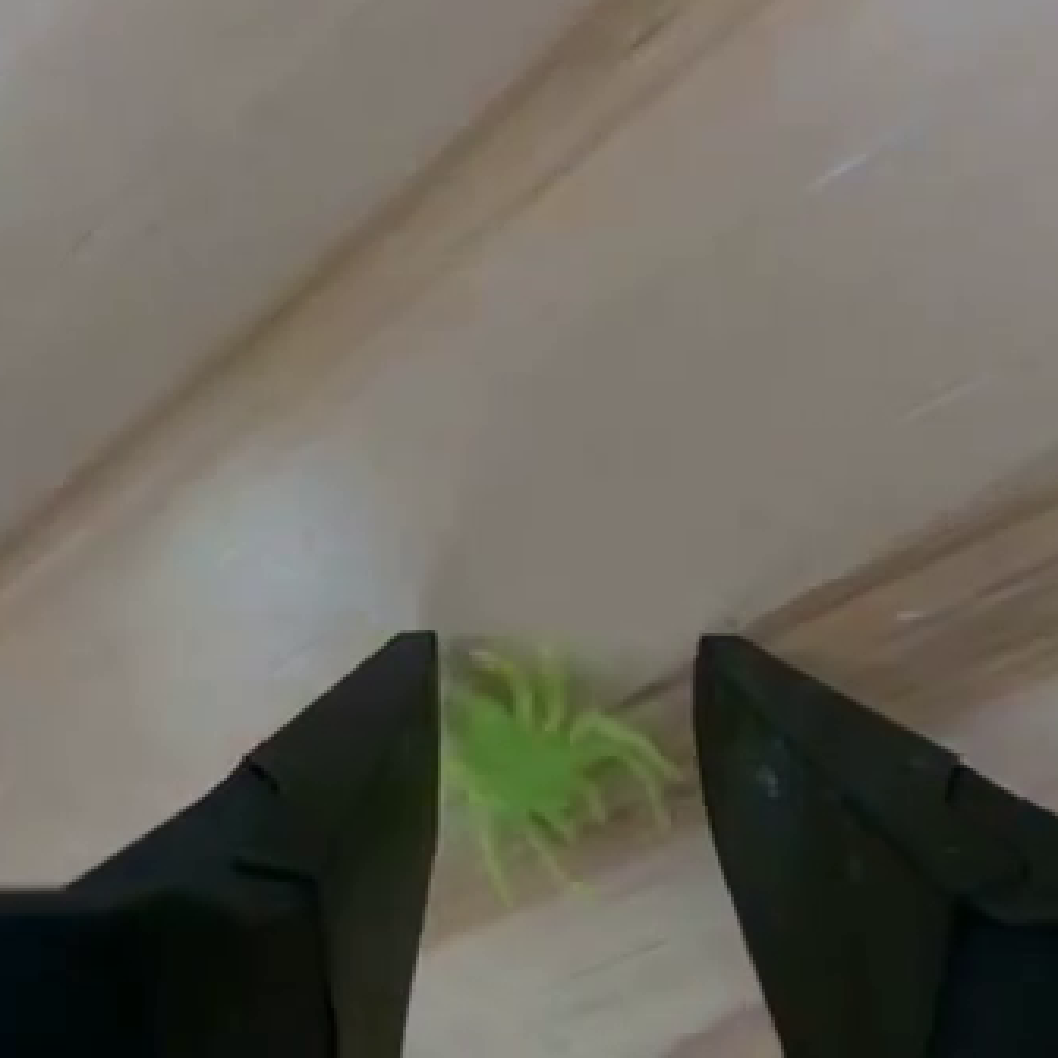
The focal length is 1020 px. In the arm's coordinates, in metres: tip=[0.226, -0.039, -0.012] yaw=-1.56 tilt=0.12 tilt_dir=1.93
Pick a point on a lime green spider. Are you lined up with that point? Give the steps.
Lime green spider: at (533, 773)
Spot straight below the gripper: (572, 678)
Gap right in the picture ≈ -0.004 m
Gap up in the picture ≈ -0.012 m
Picture right, in the arm's axes = (cos(yaw), sin(yaw)) = (cos(-1.56), sin(-1.56)) = (0.011, -1.000)
Picture up, in the arm's axes = (-sin(yaw), cos(yaw)) = (1.000, 0.011)
Move = gap right × picture right + gap up × picture up = -0.004 × (0.011, -1.000) + (-0.012) × (1.000, 0.011) = (-0.012, 0.004) m
New position = tip + move = (0.226, -0.039) + (-0.012, 0.004) = (0.214, -0.035) m
Length of the move = √((-0.012)² + 0.004²) = 0.013 m
Lined up (within 0.02 m)? 0.013 < 0.02, so yes
